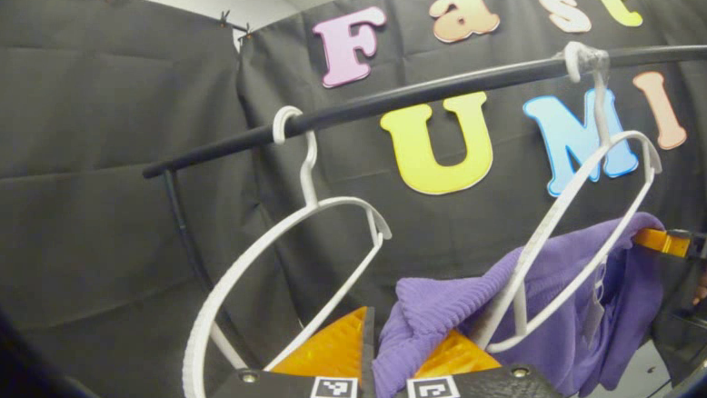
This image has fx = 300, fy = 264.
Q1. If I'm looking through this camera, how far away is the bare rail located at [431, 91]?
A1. Around 7.9 in

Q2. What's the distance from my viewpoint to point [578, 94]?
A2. Around 25.2 in

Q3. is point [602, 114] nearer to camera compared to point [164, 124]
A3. Yes

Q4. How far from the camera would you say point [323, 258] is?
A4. Around 40.0 in

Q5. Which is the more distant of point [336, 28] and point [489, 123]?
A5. Point [336, 28]

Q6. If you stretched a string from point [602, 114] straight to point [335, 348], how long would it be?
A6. Around 9.9 in

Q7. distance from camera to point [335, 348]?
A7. Around 4.0 in

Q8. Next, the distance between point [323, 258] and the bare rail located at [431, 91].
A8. Around 35.4 in

